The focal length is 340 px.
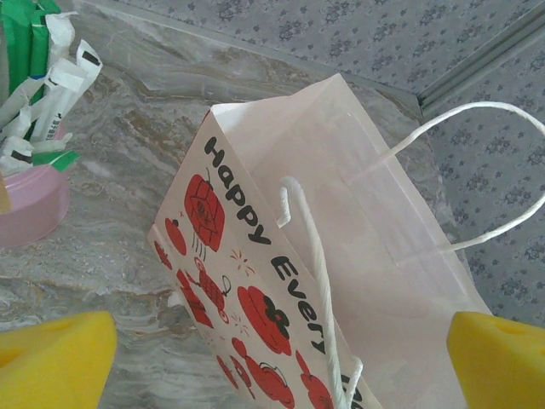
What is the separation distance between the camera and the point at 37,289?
1.066 feet

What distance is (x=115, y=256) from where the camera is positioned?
1.208 ft

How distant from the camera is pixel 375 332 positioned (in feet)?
0.937

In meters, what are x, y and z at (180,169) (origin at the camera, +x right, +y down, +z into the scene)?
(-0.066, -0.025, 0.232)

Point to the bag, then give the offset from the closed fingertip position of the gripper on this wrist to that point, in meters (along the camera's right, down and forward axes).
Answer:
(375, 221), offset (0.077, -0.022, 0.172)

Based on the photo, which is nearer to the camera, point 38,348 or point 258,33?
point 38,348

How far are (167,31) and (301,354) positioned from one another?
504mm

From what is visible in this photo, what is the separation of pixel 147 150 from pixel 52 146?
0.806 ft

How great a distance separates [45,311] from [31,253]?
0.060 meters

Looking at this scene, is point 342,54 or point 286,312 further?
point 342,54

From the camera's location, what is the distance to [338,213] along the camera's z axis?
29.2 cm

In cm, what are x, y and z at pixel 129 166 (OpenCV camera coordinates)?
(-18.2, -4.7, 41.0)

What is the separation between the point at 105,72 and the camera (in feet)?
1.436

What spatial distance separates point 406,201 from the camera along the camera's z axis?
237 millimetres

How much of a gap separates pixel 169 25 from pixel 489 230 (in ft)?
2.422

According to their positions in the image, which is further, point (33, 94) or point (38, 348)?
point (33, 94)

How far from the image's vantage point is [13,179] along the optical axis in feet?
0.709

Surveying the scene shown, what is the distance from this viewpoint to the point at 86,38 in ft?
1.451
